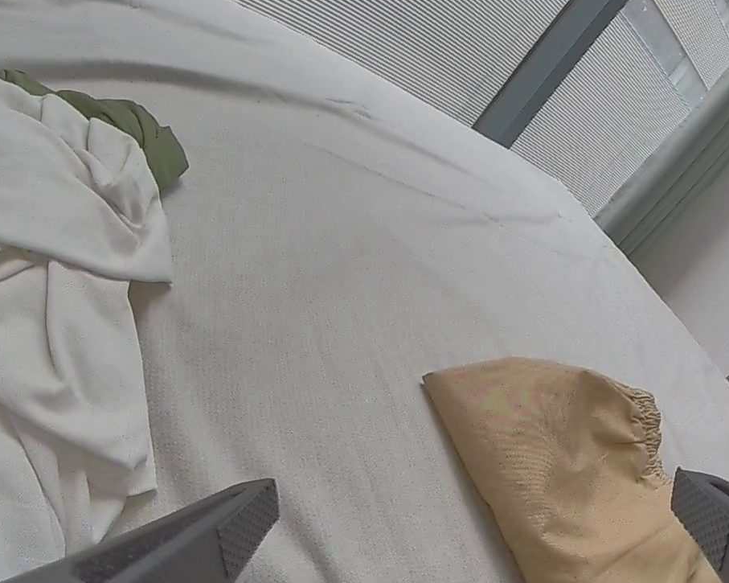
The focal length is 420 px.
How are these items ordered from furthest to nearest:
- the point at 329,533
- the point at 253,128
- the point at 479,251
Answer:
the point at 479,251
the point at 253,128
the point at 329,533

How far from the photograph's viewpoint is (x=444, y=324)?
36.3 cm

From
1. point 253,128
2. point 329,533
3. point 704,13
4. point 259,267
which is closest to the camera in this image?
point 329,533

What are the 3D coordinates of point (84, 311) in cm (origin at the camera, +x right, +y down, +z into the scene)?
(-12.2, 0.9, 17.0)

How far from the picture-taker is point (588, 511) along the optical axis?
0.756 ft

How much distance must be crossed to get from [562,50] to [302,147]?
45.57 inches

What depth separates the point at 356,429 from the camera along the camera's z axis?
0.245 metres

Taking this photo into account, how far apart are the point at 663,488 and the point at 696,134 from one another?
1734mm

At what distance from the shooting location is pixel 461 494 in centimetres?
24.2

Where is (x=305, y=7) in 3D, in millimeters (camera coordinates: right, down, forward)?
(-191, -754, 1001)

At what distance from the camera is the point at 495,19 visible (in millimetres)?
1124

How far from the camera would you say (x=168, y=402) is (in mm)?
199

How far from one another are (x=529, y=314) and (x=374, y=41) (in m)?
1.007

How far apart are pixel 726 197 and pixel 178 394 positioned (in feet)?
7.325

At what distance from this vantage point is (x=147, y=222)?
24.0cm

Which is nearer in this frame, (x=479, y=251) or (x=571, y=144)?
(x=479, y=251)

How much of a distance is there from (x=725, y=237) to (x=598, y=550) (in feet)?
6.620

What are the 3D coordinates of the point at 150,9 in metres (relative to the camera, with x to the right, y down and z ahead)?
(-0.335, -0.400, 0.522)

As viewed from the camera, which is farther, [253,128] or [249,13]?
[249,13]

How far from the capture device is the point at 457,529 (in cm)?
22.3

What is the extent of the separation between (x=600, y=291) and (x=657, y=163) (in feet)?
3.955

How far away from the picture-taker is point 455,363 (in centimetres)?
33.3

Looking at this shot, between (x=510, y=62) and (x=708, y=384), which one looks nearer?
(x=708, y=384)
